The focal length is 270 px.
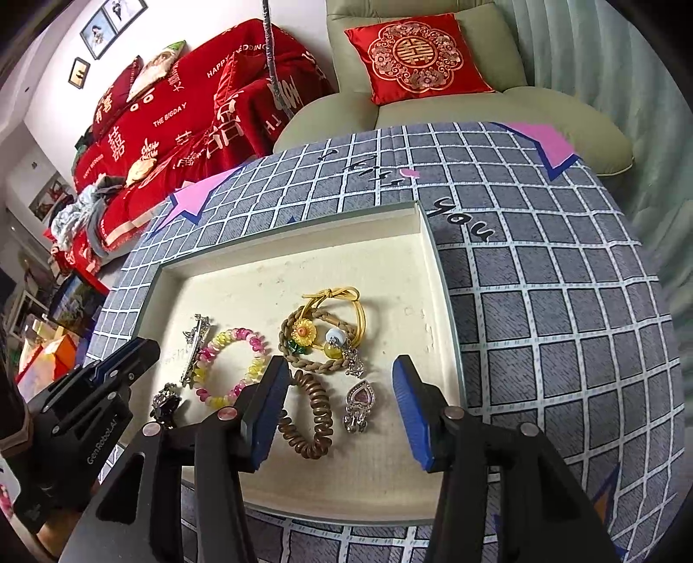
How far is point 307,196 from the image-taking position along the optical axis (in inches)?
11.47

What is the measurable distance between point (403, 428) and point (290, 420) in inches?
2.79

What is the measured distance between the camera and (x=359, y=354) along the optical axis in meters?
0.17

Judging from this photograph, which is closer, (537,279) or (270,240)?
(537,279)

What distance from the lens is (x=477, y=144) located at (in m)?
0.27

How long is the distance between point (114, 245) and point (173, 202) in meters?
1.29

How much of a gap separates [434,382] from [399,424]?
3.3 centimetres

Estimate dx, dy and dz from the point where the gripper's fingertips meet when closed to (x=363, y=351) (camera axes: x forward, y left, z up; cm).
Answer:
(4.7, -1.5, -0.1)

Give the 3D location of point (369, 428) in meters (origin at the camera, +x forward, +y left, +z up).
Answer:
(0.149, -0.018, -0.081)

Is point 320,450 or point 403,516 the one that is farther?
point 320,450

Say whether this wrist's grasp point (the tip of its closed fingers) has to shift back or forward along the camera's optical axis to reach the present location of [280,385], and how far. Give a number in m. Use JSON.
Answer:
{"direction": "back", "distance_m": 0.023}

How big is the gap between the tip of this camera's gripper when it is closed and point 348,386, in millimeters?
43

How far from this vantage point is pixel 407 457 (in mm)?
133

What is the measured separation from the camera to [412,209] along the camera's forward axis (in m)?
0.19

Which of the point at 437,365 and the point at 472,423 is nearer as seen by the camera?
the point at 472,423

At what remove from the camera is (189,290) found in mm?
266

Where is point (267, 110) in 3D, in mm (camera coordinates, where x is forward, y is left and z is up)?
(663, 224, 581)

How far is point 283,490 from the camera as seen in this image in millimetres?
139

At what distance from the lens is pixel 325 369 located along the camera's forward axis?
171 mm

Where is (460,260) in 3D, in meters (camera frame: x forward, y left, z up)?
(0.193, -0.095, 0.028)

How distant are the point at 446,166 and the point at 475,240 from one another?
116 millimetres

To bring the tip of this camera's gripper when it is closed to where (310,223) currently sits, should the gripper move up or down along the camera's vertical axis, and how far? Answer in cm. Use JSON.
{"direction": "up", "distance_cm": 9.7}

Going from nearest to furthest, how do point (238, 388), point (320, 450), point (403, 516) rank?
point (403, 516) < point (320, 450) < point (238, 388)

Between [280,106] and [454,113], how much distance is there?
540mm

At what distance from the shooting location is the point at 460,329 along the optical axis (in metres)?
0.17

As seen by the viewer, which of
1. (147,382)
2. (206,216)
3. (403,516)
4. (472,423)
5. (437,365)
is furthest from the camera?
(206,216)

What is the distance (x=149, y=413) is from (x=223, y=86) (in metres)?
1.07
